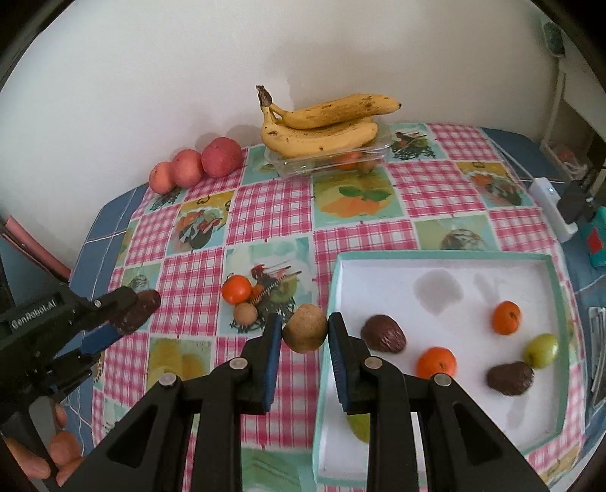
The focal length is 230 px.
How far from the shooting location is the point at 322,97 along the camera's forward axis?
35.5 cm

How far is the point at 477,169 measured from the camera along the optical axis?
28.9cm

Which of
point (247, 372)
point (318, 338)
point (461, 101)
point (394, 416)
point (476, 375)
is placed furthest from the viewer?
point (461, 101)

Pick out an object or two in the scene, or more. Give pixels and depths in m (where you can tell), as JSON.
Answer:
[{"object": "small tan round fruit", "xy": [305, 333], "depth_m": 0.112}, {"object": "white power strip", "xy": [549, 201]}, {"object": "white tray", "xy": [447, 265], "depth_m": 0.228}, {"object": "clear plastic box", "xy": [330, 161]}]

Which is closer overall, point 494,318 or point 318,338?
point 318,338

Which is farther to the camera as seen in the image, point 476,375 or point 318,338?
point 476,375

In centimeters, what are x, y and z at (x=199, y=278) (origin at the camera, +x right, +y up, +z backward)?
(-14.4, -2.6, -30.5)

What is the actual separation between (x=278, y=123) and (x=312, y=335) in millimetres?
322

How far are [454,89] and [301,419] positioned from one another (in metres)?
0.59

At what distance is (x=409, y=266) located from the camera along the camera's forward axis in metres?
0.24

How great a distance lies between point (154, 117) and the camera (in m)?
0.36

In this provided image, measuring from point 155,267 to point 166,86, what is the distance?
36.6cm

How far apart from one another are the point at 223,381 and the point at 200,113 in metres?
0.50

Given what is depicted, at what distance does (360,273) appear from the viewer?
0.25 metres

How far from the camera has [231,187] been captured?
38.8 centimetres

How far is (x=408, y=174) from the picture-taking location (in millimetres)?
310

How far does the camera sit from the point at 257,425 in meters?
0.20

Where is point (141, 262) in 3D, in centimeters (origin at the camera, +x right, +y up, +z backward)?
(-29.4, -0.3, -35.4)
